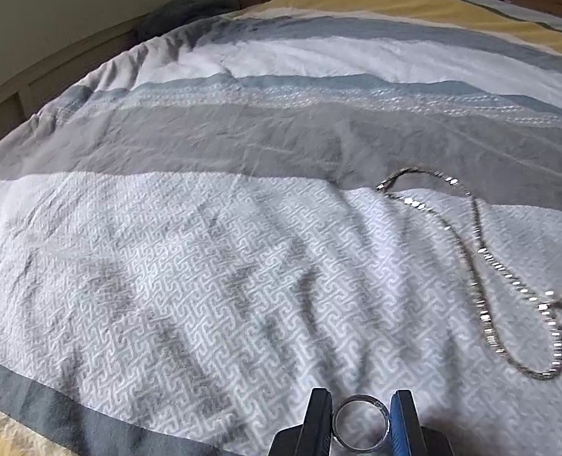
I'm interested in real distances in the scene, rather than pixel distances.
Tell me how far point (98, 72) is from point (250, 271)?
64.7 centimetres

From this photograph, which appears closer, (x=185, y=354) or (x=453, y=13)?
(x=185, y=354)

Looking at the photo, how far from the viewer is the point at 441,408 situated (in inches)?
4.50

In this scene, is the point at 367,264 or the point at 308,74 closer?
the point at 367,264

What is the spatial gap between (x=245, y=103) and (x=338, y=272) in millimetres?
273

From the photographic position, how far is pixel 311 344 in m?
0.15

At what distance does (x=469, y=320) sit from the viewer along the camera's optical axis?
0.14 meters

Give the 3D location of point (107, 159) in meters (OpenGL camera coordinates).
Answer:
(-0.167, 0.072, -0.316)

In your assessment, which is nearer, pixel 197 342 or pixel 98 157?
pixel 197 342

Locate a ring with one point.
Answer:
[362,427]

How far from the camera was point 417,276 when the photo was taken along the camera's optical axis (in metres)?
0.17

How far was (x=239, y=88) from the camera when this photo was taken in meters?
0.43

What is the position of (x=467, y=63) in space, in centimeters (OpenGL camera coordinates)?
(28.6, 29.6, -50.7)

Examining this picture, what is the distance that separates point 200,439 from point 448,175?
0.737 feet

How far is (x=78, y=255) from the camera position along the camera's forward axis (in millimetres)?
214

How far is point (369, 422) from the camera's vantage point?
0.383ft

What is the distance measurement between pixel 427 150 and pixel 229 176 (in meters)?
0.15

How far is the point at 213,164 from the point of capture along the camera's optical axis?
0.914ft
